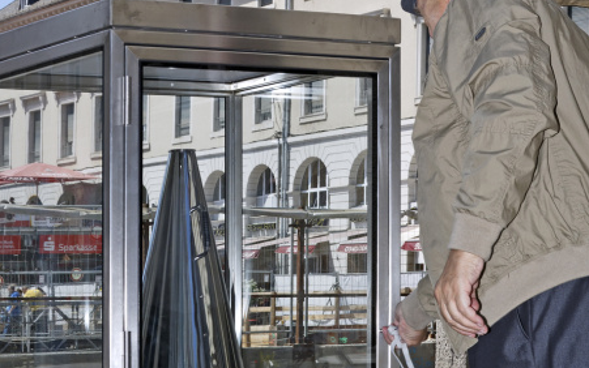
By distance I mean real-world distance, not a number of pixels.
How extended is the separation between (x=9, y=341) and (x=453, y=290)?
2559 millimetres

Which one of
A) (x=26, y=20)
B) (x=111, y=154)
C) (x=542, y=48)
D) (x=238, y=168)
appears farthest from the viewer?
(x=26, y=20)

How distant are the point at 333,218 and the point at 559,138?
2092 millimetres

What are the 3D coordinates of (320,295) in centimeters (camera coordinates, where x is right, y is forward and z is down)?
(9, 419, 38)

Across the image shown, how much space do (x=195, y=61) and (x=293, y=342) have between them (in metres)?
1.03

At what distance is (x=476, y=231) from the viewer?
203 cm

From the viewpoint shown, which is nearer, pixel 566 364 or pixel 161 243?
pixel 566 364

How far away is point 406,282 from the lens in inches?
974

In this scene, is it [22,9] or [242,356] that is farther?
[22,9]

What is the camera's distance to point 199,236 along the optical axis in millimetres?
4292

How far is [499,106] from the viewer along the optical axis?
2.03 m

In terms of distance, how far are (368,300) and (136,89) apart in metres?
1.05

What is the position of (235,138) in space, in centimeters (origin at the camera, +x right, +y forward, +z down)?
(-21, 446, -16)

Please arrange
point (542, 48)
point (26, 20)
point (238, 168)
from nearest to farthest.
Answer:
1. point (542, 48)
2. point (238, 168)
3. point (26, 20)

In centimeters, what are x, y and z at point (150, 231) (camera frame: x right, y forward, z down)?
(-46, 397, 15)

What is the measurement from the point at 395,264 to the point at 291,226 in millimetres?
397

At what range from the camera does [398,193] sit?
4.08 metres

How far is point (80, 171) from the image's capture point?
13.3ft

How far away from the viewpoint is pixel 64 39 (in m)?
3.98

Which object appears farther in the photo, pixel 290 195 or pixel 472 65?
pixel 290 195

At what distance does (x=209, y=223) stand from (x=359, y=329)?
64 centimetres

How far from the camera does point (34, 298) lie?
425cm

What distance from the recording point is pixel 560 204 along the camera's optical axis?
2160mm
